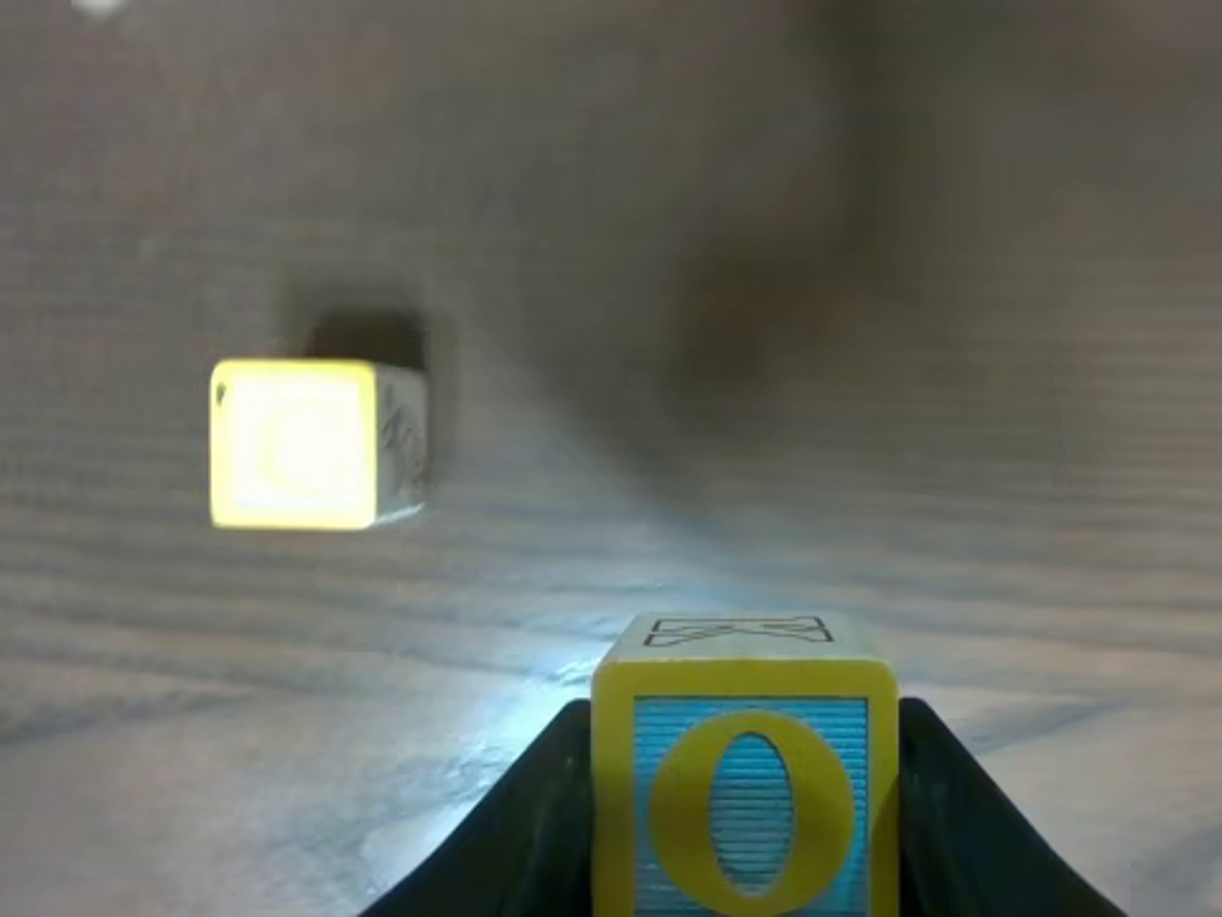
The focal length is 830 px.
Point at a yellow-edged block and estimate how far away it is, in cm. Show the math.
Position in the image: (742, 701)
Opposite edges: (594, 765), (897, 765)
Size in pixels = 897 - 594 = 303 px
Real size ≈ 2.8 cm
Distance from the camera = focal length * real size / size in pixels = 830 * 2.8 / 303 = 7.7 cm
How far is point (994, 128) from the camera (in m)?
0.181
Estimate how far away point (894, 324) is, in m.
0.183
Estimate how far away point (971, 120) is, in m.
0.181
